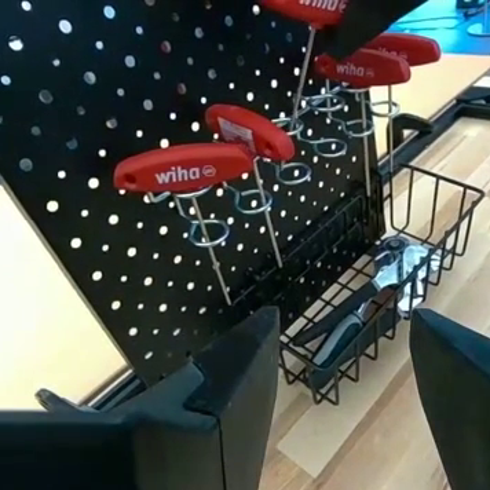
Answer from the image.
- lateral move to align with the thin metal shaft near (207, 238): 8.1 cm to the left.
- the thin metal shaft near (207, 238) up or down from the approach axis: Down.
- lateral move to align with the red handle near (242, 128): 4.7 cm to the left.
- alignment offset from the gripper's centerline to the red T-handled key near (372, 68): 3.8 cm to the right, 7.1 cm up.
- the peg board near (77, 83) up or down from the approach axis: Up.
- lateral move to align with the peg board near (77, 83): 13.2 cm to the left.
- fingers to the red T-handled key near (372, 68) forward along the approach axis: 25.1 cm.
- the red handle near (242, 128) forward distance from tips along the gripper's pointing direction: 17.2 cm.
